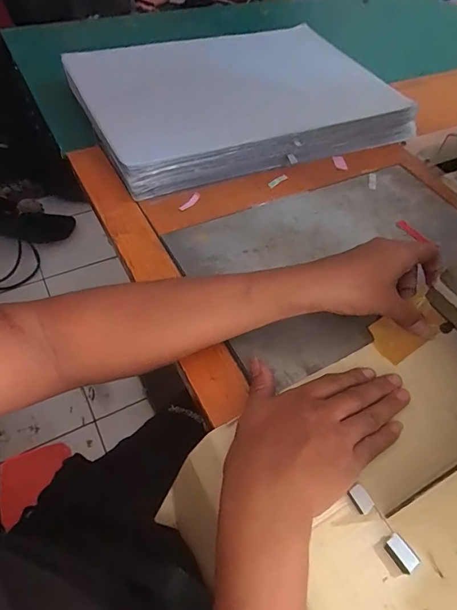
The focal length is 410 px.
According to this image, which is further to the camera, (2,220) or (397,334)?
(2,220)

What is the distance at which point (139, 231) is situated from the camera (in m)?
0.505

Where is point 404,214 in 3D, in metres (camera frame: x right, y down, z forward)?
(0.244, -0.126, 0.567)

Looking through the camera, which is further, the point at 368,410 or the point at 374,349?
the point at 374,349

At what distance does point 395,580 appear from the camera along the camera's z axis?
0.291 meters

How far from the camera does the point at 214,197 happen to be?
1.807 feet

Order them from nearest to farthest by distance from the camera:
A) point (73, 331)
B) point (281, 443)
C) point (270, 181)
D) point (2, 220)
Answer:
point (281, 443) → point (73, 331) → point (270, 181) → point (2, 220)

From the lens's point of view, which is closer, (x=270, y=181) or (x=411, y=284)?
(x=411, y=284)

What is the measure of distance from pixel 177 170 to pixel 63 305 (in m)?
0.259

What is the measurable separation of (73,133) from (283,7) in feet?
2.025

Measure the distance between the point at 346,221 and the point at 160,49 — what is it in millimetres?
460

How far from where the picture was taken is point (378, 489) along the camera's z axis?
12.89 inches

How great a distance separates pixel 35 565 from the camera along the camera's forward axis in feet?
0.919

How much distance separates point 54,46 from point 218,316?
0.881 metres

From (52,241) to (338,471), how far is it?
1.636 m

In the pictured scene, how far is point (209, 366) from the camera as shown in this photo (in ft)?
1.270

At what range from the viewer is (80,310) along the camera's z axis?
0.354 metres

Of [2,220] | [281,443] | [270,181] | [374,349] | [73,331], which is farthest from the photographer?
[2,220]

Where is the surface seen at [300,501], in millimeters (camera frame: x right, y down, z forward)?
(46, 127, 265)

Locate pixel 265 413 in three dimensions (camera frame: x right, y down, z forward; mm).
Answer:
(29, 85, 324)

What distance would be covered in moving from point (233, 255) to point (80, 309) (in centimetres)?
20.3

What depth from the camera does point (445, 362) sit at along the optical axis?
0.414 m

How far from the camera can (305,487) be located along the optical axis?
0.891ft
